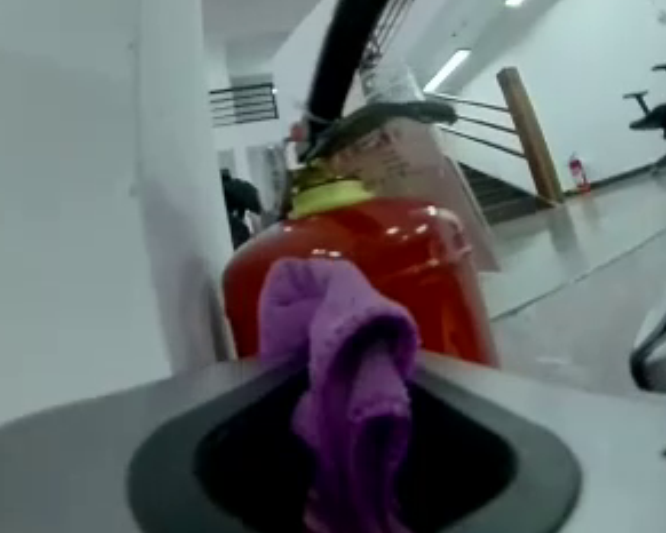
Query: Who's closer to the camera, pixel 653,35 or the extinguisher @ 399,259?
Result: the extinguisher @ 399,259
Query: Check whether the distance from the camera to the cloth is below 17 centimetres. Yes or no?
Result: yes
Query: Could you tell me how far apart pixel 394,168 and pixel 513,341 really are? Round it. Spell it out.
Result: twenty-two centimetres
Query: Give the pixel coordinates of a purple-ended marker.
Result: can't see any purple-ended marker
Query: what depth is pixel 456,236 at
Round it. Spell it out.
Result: fifteen centimetres
